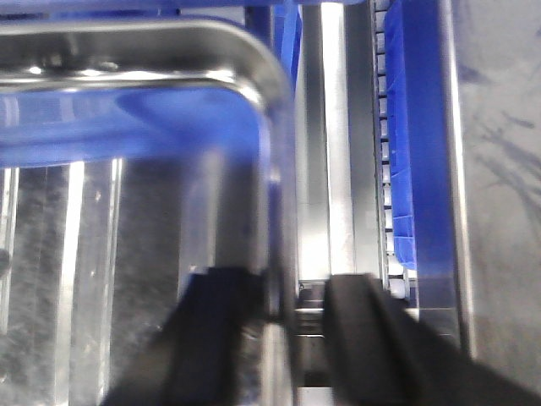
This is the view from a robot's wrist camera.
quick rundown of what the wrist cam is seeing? Close view of shiny metal strips and blue parts, with a rounded, glossy rim curving across the left side. There's a scuffed grey surface down the right. Blurry dark shapes, likely the gripper fingers, come in at the bottom.
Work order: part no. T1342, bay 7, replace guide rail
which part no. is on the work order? The part number is T1342.
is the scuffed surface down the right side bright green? No, it's grey
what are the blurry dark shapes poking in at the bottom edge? Probably the gripper's fingers
When you look at this photo, can you tell me which of the two, the spot at (127, 255) or the surface at (525, 374), is positioned farther away from the camera that took it? The spot at (127, 255)
Between the surface at (145, 314) and the surface at (262, 179), how far is it? 77 millimetres
